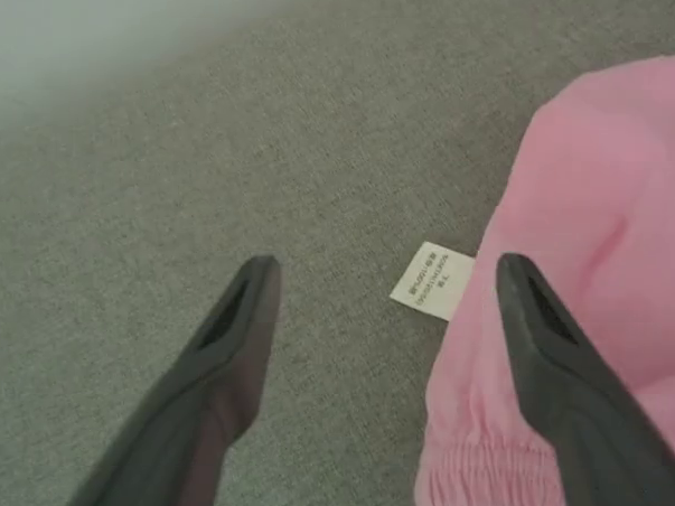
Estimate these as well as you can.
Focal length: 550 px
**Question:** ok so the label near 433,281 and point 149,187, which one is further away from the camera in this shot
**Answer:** point 149,187

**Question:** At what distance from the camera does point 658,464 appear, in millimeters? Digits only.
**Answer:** 61

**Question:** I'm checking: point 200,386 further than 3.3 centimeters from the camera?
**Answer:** yes

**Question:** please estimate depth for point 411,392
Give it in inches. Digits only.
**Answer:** 7.9

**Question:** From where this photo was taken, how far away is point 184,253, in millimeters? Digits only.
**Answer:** 248

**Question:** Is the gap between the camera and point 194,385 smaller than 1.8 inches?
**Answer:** no

